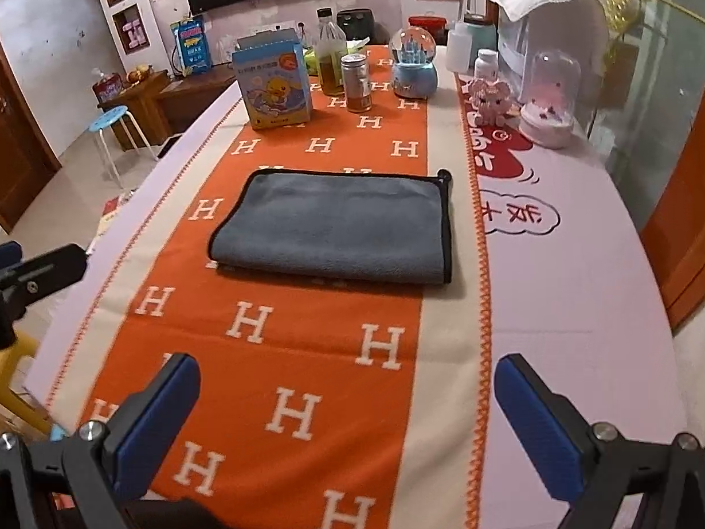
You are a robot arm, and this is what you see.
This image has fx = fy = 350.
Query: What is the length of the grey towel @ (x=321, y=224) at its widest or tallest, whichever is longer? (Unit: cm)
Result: 30 centimetres
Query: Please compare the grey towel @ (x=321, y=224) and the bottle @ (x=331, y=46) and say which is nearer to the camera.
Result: The grey towel
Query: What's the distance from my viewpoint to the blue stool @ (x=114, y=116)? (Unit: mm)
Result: 1822 millimetres
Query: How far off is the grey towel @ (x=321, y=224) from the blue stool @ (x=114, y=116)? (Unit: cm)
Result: 221 centimetres
